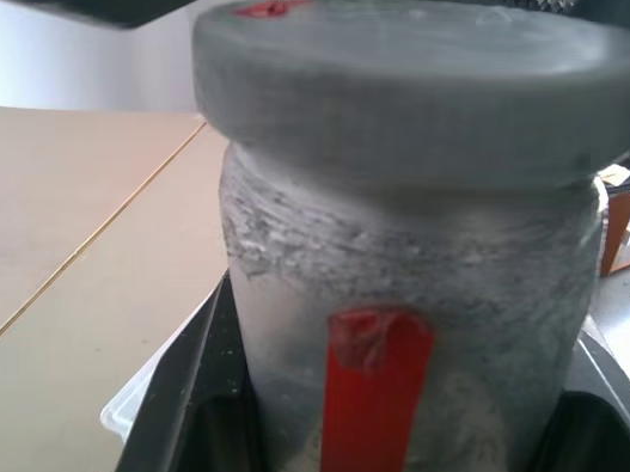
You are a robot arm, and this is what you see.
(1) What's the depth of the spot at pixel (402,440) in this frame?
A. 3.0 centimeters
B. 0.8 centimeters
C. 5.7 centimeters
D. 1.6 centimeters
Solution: C
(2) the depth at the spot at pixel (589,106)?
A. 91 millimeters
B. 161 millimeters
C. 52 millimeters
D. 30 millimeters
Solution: C
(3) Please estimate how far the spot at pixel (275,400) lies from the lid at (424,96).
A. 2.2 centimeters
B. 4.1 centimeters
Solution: B
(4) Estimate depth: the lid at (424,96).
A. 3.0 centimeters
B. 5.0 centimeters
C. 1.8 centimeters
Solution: B
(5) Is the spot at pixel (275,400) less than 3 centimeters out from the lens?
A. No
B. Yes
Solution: A
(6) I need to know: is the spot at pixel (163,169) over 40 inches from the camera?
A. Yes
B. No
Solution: B
